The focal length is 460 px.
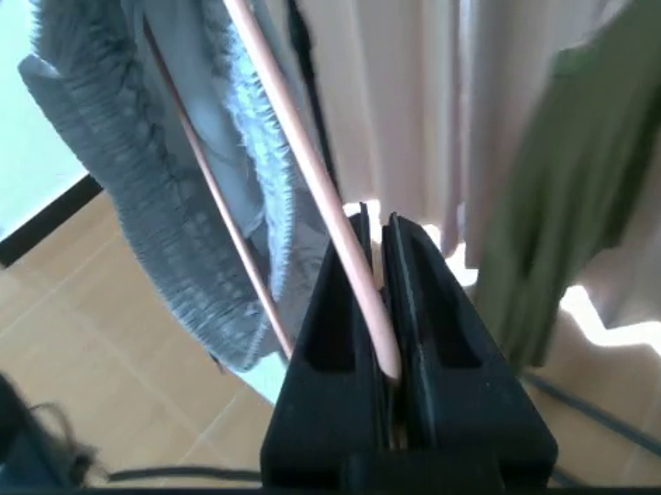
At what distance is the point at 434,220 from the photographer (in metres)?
1.20

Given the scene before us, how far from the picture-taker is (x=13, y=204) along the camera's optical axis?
159.8cm

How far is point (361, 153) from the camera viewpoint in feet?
3.86

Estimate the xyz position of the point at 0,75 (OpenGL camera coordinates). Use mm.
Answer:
(-1026, 538, -1427)

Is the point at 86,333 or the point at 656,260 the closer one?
the point at 656,260

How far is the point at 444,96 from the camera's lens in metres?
0.86

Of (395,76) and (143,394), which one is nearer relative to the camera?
(395,76)

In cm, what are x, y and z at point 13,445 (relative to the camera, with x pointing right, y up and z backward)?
(-30.5, -19.0, -44.0)

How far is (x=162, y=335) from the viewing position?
1322 mm

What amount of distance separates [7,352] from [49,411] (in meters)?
0.29

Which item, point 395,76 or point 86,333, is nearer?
point 395,76

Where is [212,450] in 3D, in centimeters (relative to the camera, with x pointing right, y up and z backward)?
(-28.5, -49.1, -109.8)

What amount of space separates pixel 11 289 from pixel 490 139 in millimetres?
1598

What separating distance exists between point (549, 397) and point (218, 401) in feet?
2.60

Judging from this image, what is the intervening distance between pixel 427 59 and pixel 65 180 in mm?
1458

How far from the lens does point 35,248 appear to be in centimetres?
165.0

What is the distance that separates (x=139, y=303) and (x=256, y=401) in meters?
0.52

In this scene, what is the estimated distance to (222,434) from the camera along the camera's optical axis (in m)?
1.12

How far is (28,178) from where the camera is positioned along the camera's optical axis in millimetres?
1600

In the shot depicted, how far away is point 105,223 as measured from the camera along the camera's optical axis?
1.65m

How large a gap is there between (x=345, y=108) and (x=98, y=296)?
0.99 metres
